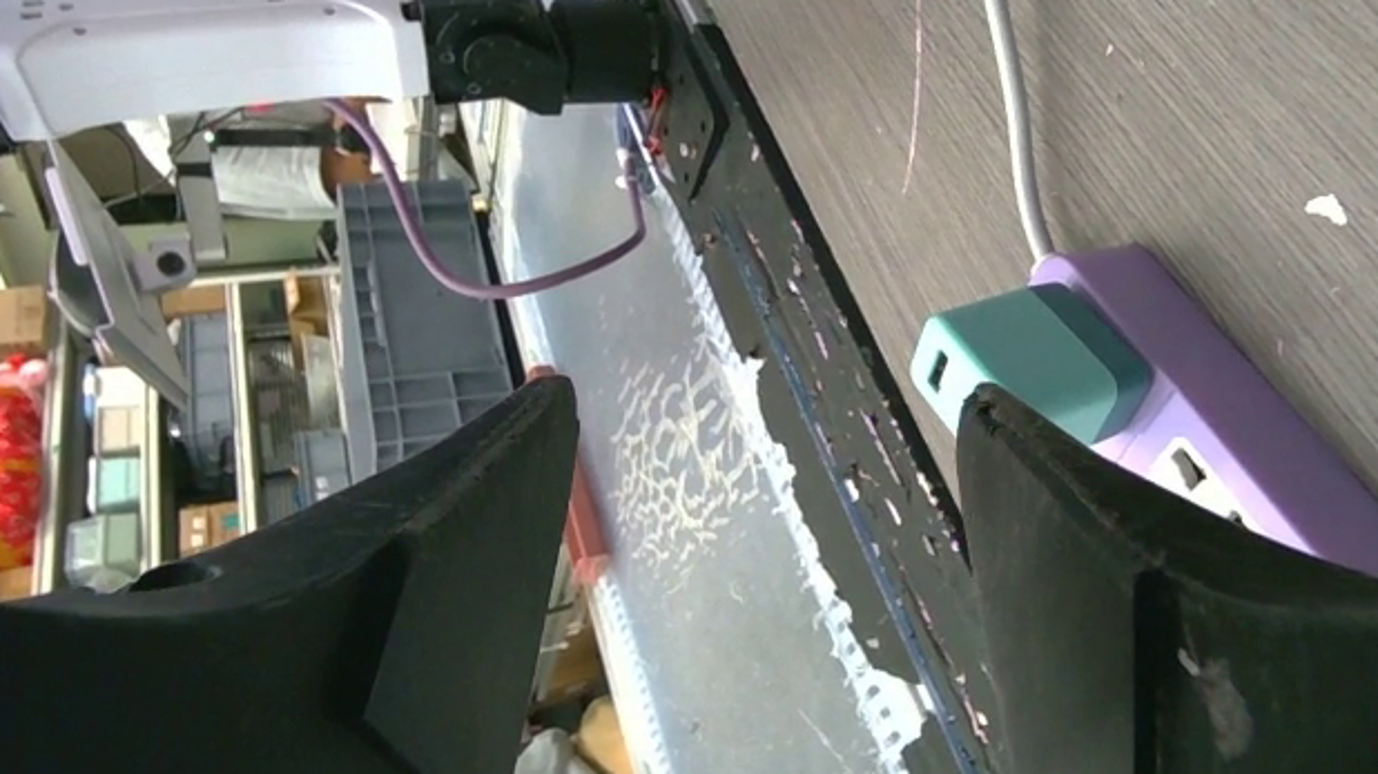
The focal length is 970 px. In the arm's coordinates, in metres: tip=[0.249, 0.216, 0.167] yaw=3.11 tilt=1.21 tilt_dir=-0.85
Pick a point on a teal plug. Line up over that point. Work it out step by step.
Teal plug: pixel (1029, 362)
Where the gripper would land: (1358, 321)
Gap right in the image ≈ -0.045 m
Gap up in the image ≈ -0.011 m
Image right, in the arm's axes = (cos(yaw), sin(yaw)) = (cos(3.11), sin(3.11)) = (-1.000, 0.032)
Image up, in the arm's axes = (-sin(yaw), cos(yaw)) = (-0.032, -1.000)
Move = gap right × image right + gap up × image up = -0.045 × (-1.000, 0.032) + (-0.011) × (-0.032, -1.000) = (0.045, 0.010) m
Target = tip + move = (0.249, 0.216) + (0.045, 0.010) = (0.294, 0.226) m
Length of the move = √(0.045² + 0.010²) = 0.046 m
Already lined up (within 0.02 m)? 0.046 ≥ 0.02, so no
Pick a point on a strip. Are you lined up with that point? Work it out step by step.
Strip: pixel (1272, 451)
Where the gripper would land: (1358, 321)
Gap right in the image ≈ -0.009 m
Gap up in the image ≈ -0.031 m
Image right, in the arm's axes = (cos(yaw), sin(yaw)) = (cos(3.11), sin(3.11)) = (-1.000, 0.032)
Image up, in the arm's axes = (-sin(yaw), cos(yaw)) = (-0.032, -1.000)
Move = gap right × image right + gap up × image up = -0.009 × (-1.000, 0.032) + (-0.031) × (-0.032, -1.000) = (0.010, 0.031) m
Target = tip + move = (0.249, 0.216) + (0.010, 0.031) = (0.259, 0.247) m
Length of the move = √(0.010² + 0.031²) = 0.033 m
Lined up (within 0.02 m)? 0.033 ≥ 0.02, so no
